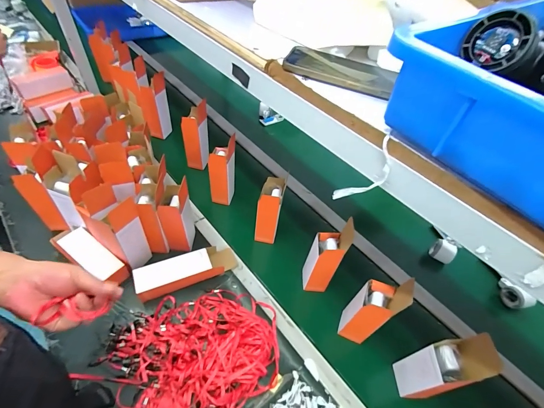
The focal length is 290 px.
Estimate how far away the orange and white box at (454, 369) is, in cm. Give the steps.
Edge pixels: (395, 381), (496, 350)
True span: about 20.0 cm
Span in the image = sqrt((496 - 395)^2 + (381 - 350)^2) = 106 px
Distance = focal length * true span / span in the image = 290 * 20.0 / 106 = 54.7 cm
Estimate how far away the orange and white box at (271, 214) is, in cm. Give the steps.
Edge pixels: (275, 177), (261, 242)
True span: about 18.4 cm
Span in the image = sqrt((275 - 261)^2 + (242 - 177)^2) = 66 px
Distance = focal length * true span / span in the image = 290 * 18.4 / 66 = 80.8 cm
